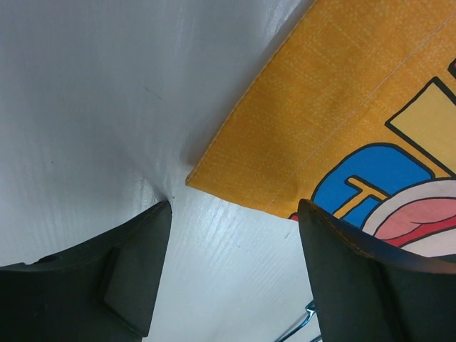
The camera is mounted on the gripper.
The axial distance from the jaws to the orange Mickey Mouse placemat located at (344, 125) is 0.016 m.
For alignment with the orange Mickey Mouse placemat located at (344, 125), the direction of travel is right.
